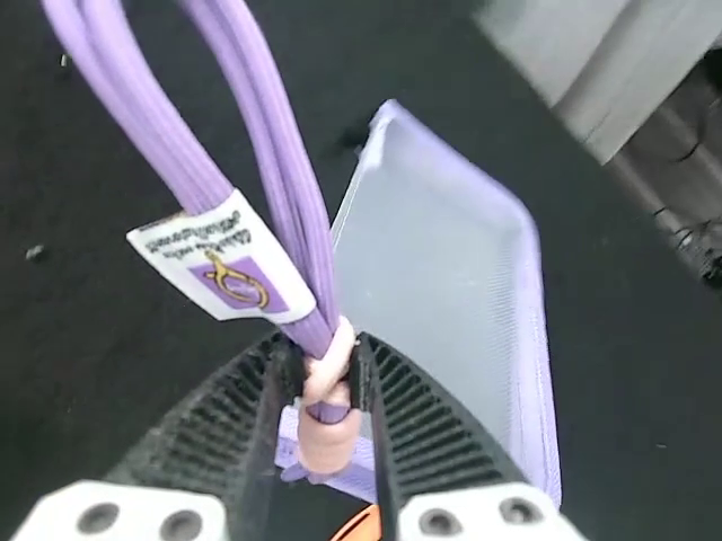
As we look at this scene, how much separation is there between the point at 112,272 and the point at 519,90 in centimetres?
28.8

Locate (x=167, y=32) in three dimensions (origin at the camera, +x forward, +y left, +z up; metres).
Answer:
(0.315, 0.114, 0.145)

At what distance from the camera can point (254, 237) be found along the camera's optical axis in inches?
3.62

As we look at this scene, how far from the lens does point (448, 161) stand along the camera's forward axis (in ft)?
1.093

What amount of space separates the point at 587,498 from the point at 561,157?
0.218 m

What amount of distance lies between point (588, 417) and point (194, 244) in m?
0.295

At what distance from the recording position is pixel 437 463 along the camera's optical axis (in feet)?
0.292

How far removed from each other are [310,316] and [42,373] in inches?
8.35

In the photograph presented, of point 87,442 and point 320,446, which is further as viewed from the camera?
point 87,442

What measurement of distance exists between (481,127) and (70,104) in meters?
0.253

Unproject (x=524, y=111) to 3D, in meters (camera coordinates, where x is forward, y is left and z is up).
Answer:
(0.354, -0.118, 0.108)

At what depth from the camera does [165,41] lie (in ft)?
1.030

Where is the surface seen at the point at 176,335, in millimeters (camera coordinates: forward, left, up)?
(276, 95, -37)

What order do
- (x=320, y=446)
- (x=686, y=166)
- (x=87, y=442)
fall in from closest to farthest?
(x=320, y=446)
(x=87, y=442)
(x=686, y=166)

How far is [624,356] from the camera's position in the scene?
0.328m

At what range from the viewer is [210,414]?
0.097 m

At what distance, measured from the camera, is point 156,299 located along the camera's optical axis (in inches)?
10.95

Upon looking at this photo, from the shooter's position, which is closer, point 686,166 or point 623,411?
point 623,411

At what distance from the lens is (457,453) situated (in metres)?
0.091

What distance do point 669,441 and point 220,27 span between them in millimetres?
354

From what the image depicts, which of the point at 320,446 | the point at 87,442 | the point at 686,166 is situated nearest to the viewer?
the point at 320,446

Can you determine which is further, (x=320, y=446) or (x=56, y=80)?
(x=56, y=80)

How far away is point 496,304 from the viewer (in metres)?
0.328
